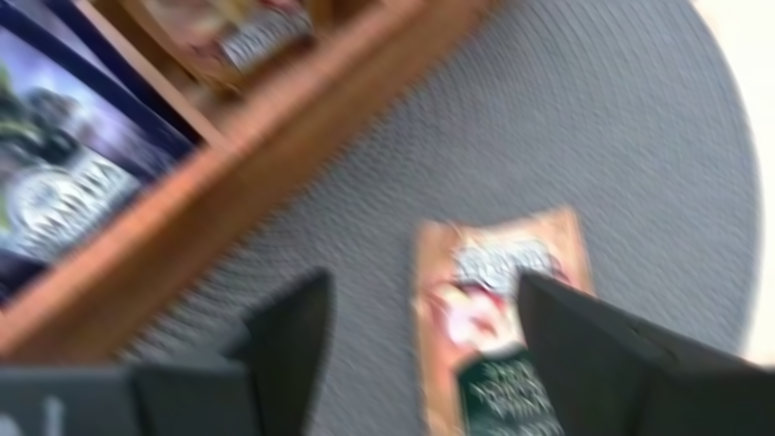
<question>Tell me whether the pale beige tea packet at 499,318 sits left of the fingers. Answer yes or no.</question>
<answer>No</answer>
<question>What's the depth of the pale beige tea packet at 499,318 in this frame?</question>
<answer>135 millimetres</answer>
